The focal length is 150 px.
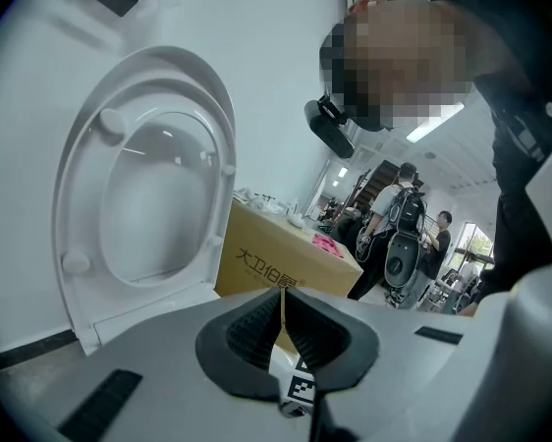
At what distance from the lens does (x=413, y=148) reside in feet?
7.221

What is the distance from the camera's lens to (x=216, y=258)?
40.7cm

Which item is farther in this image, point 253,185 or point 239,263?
point 253,185

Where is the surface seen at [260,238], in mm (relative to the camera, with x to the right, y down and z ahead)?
(-77, 87, 744)

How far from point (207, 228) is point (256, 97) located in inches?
27.89

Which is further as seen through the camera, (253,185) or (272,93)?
(253,185)

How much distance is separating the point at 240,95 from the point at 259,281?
910 mm

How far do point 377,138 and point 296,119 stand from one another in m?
2.844

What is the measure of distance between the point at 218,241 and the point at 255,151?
0.712m

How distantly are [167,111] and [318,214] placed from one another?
16.468ft

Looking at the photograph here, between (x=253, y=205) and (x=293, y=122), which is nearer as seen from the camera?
(x=253, y=205)

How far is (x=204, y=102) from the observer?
0.733ft

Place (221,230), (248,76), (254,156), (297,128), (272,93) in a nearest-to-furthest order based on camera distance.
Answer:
(221,230), (248,76), (272,93), (254,156), (297,128)

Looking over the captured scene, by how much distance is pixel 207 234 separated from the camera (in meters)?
0.350

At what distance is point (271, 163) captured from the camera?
1.156 metres

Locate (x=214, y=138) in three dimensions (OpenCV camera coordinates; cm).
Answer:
(-13.1, -17.2, 27.5)

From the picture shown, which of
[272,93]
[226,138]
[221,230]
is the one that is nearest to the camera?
[226,138]

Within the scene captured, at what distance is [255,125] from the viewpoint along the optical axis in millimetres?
747

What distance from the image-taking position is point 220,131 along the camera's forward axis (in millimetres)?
287

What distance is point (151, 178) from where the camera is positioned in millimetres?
239

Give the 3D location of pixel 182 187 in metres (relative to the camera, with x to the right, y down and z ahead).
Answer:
(-0.213, -0.074, 0.301)

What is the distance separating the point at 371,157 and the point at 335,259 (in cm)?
405.2

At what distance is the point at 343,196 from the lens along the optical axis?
4.517 m
